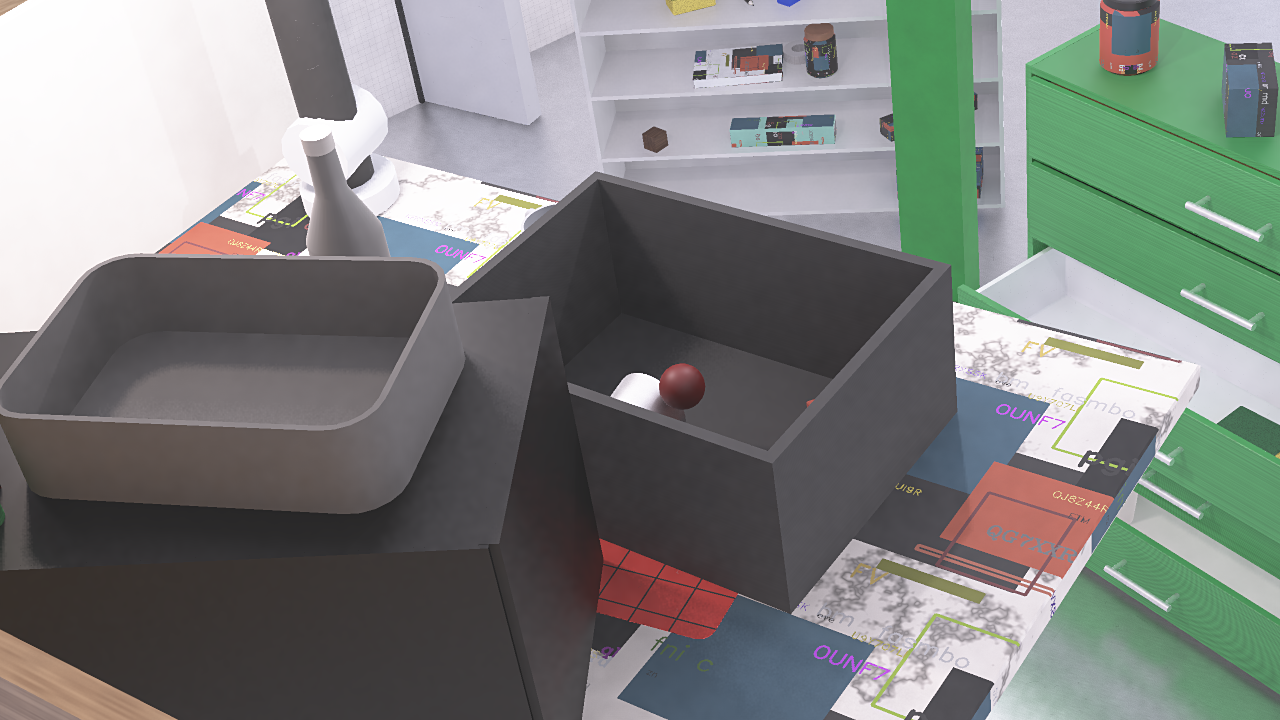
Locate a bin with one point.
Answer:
(236, 370)

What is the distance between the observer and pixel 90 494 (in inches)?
52.37

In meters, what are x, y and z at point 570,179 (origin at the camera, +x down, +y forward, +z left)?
(-0.393, 3.975, 0.151)

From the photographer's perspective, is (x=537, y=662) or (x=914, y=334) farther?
(x=914, y=334)

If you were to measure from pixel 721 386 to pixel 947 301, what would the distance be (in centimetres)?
26.7

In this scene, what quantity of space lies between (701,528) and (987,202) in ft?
7.397

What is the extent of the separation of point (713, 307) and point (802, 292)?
0.399 ft

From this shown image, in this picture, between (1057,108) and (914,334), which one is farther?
(1057,108)

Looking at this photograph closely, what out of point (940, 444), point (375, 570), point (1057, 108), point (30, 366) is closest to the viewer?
point (375, 570)

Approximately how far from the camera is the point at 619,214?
72.36 inches

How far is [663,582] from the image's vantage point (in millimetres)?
1602

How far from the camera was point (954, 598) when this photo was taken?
60.61 inches

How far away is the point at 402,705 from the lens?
4.396 ft

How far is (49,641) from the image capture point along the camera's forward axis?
52.27 inches

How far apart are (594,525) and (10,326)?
2.609 feet

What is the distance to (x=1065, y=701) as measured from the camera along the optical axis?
8.654 ft

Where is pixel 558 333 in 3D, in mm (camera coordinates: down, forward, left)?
(-27, 1842, 82)

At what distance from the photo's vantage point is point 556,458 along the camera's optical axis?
1.449 m
